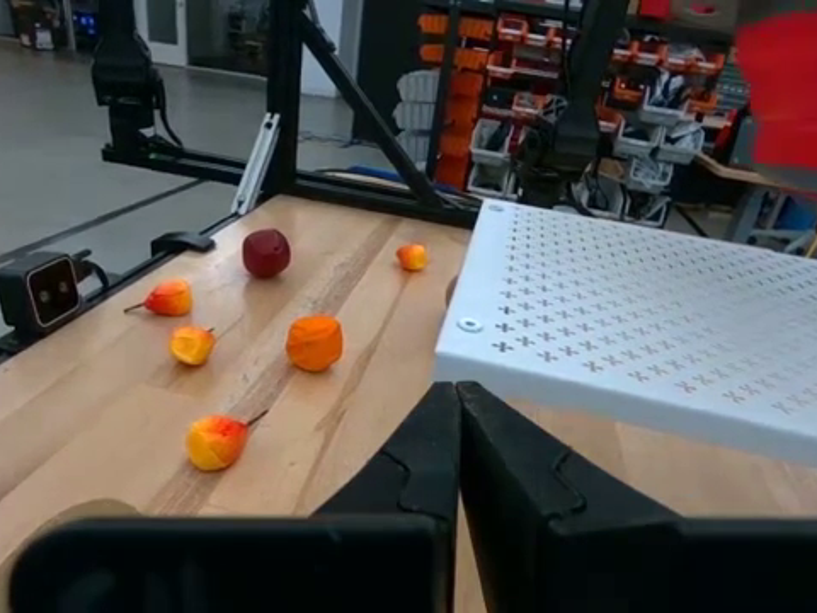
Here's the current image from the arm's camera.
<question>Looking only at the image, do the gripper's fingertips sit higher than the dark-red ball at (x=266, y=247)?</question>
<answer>no</answer>
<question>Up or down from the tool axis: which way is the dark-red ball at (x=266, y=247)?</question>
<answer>down</answer>
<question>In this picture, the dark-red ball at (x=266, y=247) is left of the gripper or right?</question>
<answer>left</answer>
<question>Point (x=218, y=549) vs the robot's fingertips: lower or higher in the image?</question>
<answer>lower</answer>
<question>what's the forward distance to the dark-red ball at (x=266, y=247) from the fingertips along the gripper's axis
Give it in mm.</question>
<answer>418 millimetres</answer>
